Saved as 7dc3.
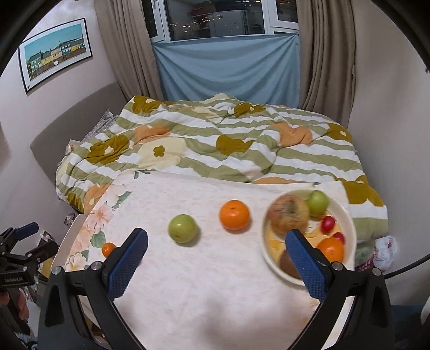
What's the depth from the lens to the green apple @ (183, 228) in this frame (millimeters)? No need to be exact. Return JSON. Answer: {"estimate_mm": 278}
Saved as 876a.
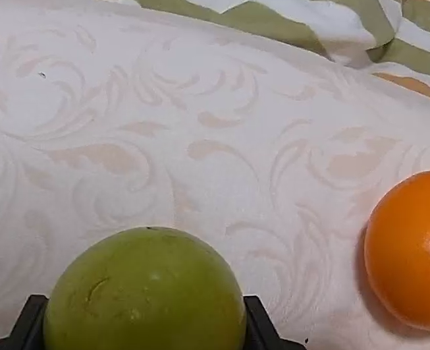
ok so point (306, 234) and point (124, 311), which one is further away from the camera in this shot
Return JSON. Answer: {"estimate": "point (306, 234)"}
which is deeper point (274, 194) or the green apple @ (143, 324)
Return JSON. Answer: {"estimate": "point (274, 194)"}
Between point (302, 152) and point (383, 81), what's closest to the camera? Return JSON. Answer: {"estimate": "point (302, 152)"}
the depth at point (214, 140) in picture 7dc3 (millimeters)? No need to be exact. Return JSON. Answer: {"estimate_mm": 786}
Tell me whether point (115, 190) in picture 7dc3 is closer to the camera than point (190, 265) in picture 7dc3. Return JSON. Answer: {"estimate": false}
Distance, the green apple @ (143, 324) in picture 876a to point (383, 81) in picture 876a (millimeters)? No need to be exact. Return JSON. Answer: {"estimate_mm": 187}
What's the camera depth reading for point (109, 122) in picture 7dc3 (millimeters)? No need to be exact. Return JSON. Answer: {"estimate_mm": 1154}
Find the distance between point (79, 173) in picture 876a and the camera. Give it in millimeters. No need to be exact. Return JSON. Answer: {"estimate_mm": 160}
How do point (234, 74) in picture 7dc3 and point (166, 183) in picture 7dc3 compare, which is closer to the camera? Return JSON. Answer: {"estimate": "point (166, 183) in picture 7dc3"}
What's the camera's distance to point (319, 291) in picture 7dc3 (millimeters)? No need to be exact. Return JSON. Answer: {"estimate_mm": 57}
